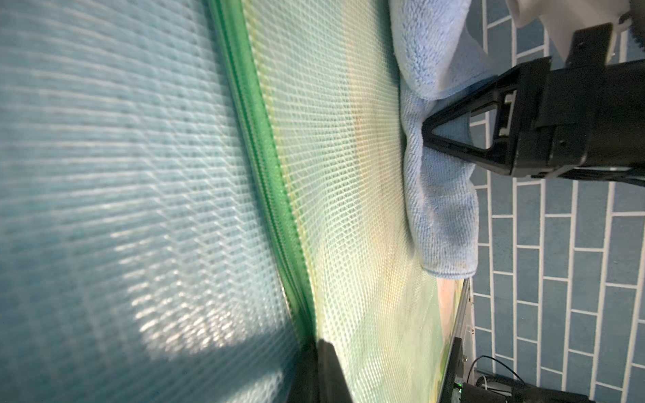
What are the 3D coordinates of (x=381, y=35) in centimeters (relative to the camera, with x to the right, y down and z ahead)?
(3.7, -9.9, 15.3)

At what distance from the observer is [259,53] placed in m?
0.069

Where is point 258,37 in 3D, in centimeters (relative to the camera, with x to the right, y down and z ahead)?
(-1.9, -4.5, 6.9)

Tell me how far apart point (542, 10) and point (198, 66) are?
0.795ft

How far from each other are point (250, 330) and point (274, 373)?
0.065ft

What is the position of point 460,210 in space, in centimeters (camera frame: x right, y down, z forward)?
(11.4, 0.8, 19.2)

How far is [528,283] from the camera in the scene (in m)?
0.499

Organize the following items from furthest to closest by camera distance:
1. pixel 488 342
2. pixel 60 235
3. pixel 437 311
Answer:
pixel 488 342, pixel 437 311, pixel 60 235

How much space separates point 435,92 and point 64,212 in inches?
8.04

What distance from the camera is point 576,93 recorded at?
12.4 centimetres

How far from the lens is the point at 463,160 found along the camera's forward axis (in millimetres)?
190

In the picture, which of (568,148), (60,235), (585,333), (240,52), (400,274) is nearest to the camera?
(60,235)

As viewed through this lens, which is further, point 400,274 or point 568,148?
point 400,274

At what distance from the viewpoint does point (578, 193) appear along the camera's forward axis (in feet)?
1.393

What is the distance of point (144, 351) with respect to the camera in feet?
0.161

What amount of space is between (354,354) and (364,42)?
15.8 cm

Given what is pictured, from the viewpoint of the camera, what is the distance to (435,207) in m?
0.196

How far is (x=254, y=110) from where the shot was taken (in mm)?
67

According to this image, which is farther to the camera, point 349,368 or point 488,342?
point 488,342

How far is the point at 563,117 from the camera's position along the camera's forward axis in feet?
0.414

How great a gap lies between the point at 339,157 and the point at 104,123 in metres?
0.081

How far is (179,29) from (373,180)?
0.109m

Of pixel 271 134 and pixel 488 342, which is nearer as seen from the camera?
pixel 271 134
